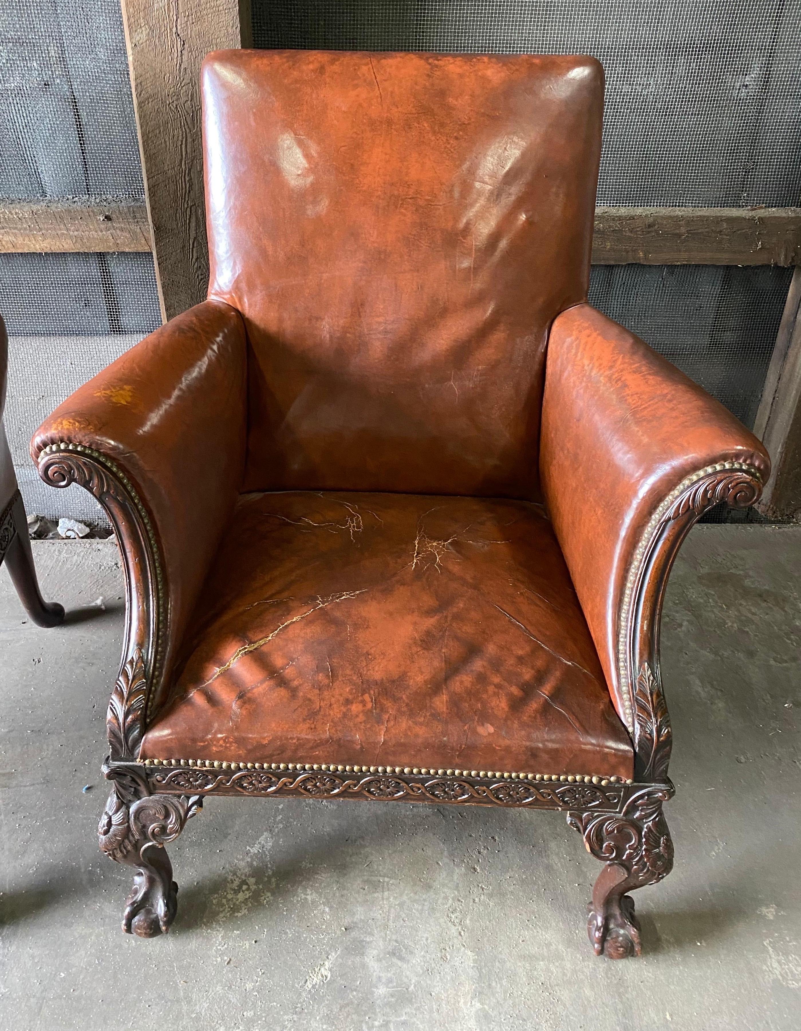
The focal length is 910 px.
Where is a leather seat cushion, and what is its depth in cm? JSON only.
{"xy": [393, 640], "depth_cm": 112.2}
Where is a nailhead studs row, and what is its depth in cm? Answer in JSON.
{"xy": [412, 771], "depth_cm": 107.9}
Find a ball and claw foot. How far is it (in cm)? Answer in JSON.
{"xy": [625, 867], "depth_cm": 114.0}
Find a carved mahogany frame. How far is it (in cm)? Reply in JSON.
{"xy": [586, 799], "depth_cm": 109.4}
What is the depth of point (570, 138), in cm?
135.9
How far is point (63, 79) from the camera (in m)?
1.708
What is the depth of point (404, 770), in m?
1.079
